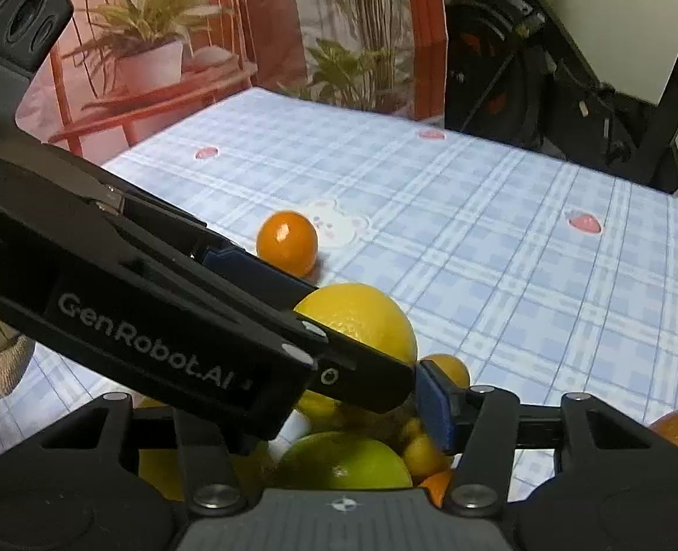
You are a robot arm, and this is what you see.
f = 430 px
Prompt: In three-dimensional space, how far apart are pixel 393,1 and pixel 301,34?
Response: 23.8 centimetres.

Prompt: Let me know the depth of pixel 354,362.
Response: 12.0 centimetres.

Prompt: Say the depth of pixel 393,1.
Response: 87.3 centimetres.

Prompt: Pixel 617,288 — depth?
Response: 22.3 centimetres.

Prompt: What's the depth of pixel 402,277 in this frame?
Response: 25.2 centimetres.

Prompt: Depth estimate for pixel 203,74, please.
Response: 80.3 centimetres.

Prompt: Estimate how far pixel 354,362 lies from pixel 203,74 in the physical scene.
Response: 85.7 centimetres.

